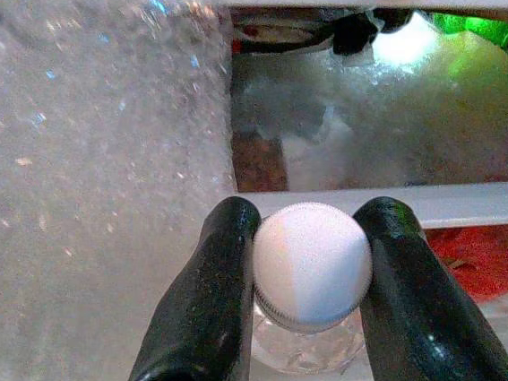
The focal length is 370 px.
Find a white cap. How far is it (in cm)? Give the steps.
Position in the image: (310, 255)
Edge pixels: (311, 203), (311, 332)
Size in pixels = 332 - 203 = 129 px
Actual size ≈ 2.9 cm
Depth = focal length · actual size / size in pixels = 370 · 2.9 / 129 = 8.3 cm
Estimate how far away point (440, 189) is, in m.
0.27
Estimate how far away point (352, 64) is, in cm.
41.9
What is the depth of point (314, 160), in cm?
35.7
